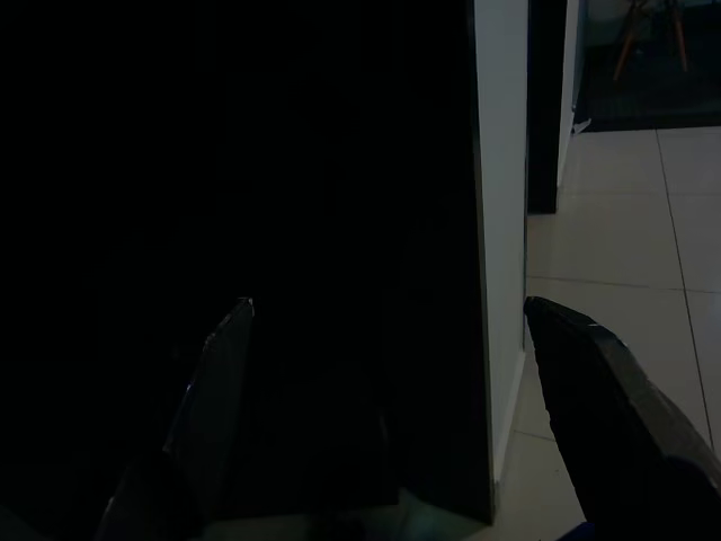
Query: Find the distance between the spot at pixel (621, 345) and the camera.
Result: 0.081m.
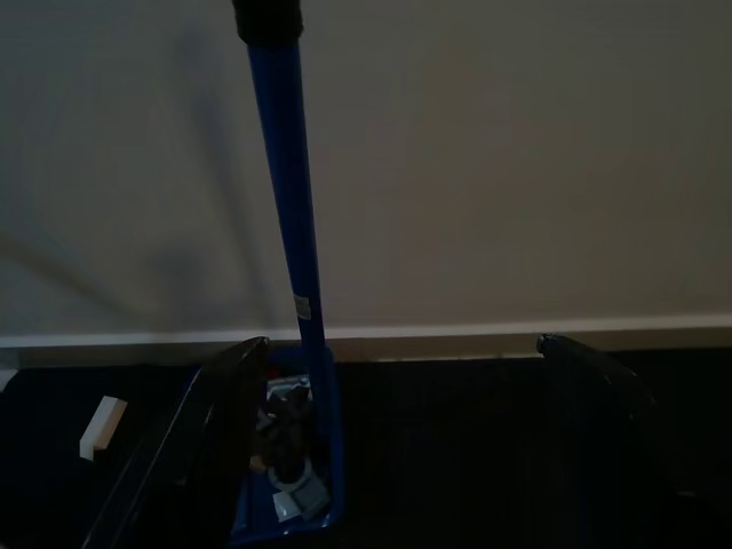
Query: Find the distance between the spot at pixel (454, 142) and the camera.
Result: 0.394m.
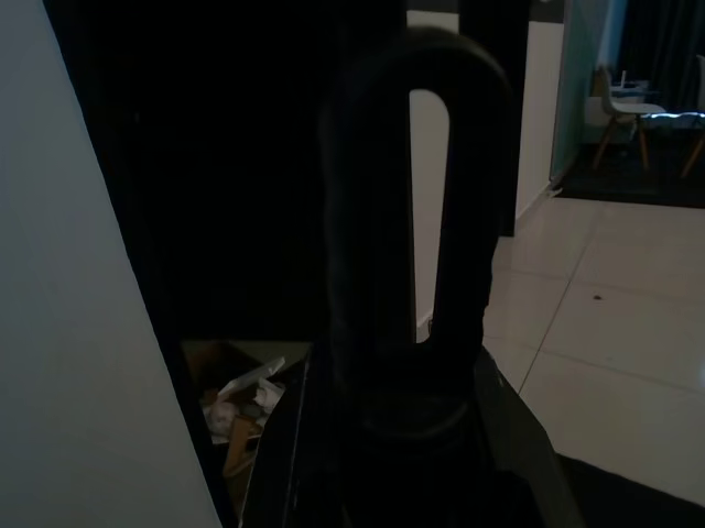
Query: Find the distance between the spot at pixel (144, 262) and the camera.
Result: 0.614m.
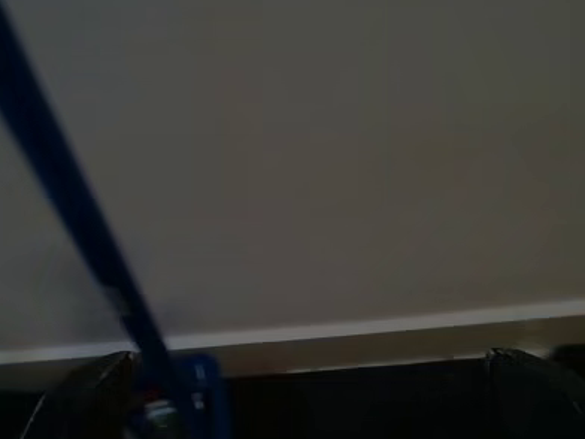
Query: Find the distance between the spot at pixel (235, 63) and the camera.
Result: 0.389m.
